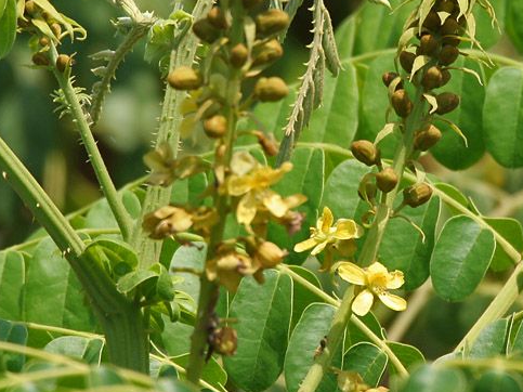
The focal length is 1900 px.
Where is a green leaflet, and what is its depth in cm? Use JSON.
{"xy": [260, 331], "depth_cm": 57.4}
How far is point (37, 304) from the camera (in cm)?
60.1
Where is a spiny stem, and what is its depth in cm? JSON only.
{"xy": [93, 151], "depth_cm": 51.1}
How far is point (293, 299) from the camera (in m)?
0.58
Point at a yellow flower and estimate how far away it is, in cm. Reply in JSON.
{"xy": [373, 286], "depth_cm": 48.9}
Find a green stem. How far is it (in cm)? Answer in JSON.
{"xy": [168, 130], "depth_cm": 50.3}
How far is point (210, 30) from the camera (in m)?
0.46
